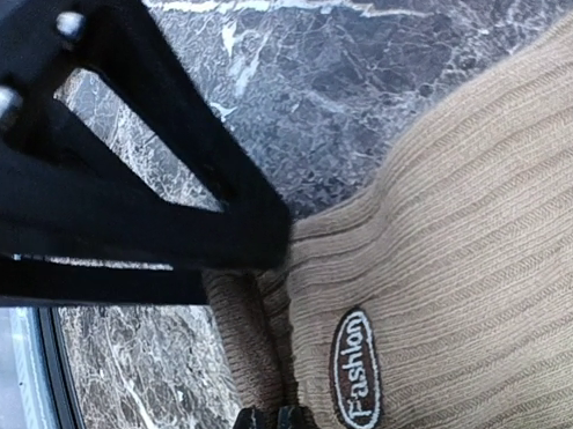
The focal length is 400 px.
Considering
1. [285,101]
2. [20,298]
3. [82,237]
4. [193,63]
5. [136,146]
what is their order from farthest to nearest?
[136,146] > [193,63] > [285,101] > [20,298] > [82,237]

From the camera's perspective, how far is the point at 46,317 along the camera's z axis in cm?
24.4

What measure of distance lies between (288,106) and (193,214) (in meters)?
0.063

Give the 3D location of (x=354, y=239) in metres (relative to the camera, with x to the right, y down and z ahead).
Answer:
(0.016, 0.006, 0.090)

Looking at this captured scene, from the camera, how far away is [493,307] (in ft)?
0.205

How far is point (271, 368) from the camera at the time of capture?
97 millimetres

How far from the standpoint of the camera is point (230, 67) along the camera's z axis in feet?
0.481

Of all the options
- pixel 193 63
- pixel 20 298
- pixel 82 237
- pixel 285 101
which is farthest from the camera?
pixel 193 63

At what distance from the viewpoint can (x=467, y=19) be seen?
85mm

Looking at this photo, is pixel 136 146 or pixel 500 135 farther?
pixel 136 146

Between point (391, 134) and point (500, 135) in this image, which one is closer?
point (500, 135)

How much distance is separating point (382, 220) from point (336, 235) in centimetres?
1.4

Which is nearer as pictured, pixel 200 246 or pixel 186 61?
pixel 200 246

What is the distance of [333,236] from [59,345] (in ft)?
0.711

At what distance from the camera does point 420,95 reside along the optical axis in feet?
0.299

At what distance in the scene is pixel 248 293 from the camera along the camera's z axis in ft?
0.348

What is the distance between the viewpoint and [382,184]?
0.283ft

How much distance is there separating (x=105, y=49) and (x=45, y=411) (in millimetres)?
263

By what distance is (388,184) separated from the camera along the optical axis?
84 mm

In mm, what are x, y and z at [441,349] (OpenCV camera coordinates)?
(29, 25, 67)

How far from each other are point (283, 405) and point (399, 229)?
5.4cm

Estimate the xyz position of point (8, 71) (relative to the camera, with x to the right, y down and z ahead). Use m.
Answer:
(-0.042, -0.022, 0.048)

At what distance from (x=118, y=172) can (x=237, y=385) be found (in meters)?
0.069
